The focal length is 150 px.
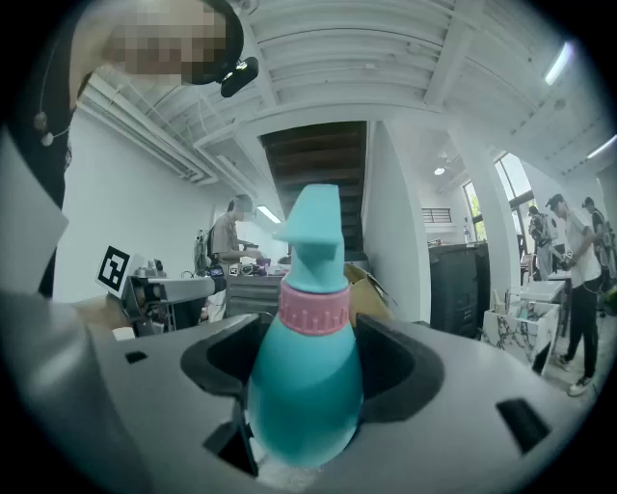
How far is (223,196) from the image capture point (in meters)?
2.51

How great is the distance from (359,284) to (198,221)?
2486 mm

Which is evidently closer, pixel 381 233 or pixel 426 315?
pixel 426 315

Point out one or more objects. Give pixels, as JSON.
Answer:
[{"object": "teal spray bottle", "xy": [307, 386]}]

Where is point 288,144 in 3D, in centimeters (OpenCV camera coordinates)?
(-24.2, -121.8, 154.5)

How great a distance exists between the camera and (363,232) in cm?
266.2

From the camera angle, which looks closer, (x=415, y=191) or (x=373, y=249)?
(x=415, y=191)

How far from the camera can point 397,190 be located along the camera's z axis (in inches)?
46.12

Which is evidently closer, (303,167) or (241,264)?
(241,264)

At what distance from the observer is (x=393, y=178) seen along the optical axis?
1.21 metres

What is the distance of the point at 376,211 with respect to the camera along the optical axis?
6.091 ft

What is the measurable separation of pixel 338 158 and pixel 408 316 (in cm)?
187.2

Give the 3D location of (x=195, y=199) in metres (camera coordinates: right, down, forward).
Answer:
(-1.811, -0.732, 1.920)

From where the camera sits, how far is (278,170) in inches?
72.12

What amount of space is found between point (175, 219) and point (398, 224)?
2.76 metres

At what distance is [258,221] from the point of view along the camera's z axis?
3.62 meters

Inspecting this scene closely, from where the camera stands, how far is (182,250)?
1.75 m

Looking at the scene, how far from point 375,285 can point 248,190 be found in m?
2.55
